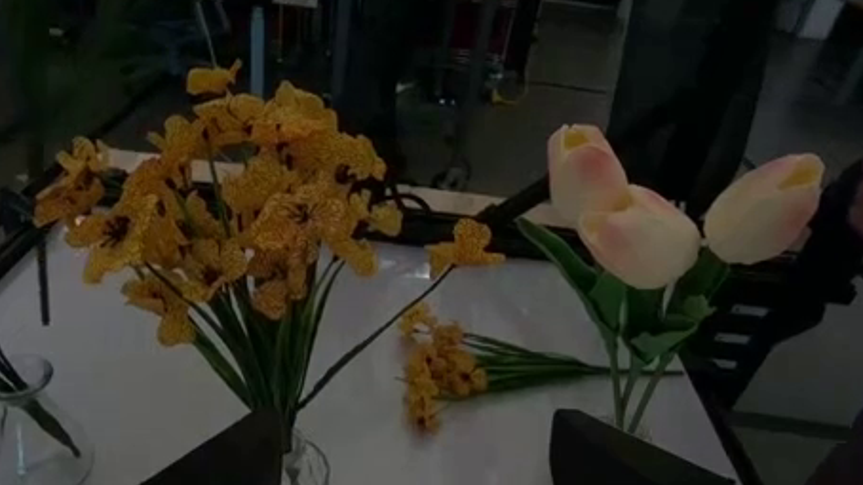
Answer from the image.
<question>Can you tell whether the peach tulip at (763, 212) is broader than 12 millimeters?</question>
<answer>Yes.</answer>
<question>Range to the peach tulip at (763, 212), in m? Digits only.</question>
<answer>0.221</answer>
